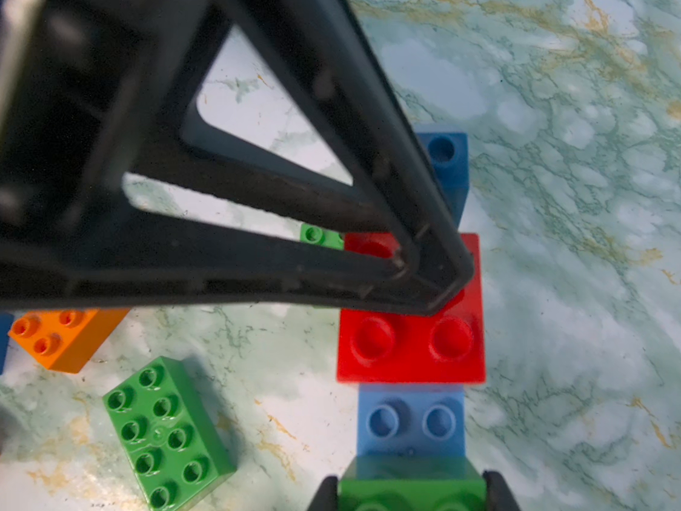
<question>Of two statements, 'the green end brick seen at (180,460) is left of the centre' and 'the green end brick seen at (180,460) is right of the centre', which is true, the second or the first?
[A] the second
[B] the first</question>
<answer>[B]</answer>
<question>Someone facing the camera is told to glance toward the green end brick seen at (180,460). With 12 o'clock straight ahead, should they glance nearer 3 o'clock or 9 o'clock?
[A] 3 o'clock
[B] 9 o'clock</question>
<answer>[A]</answer>
